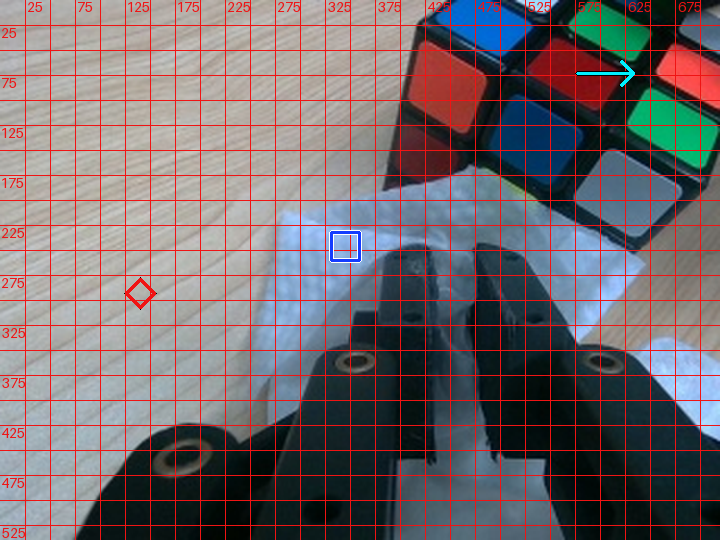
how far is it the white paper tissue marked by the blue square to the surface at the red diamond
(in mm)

Just about 49 millimetres.

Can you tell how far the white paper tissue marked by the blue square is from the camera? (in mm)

The depth is 102 millimetres.

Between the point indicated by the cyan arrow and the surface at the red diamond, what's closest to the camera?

The point indicated by the cyan arrow is closer to the camera.

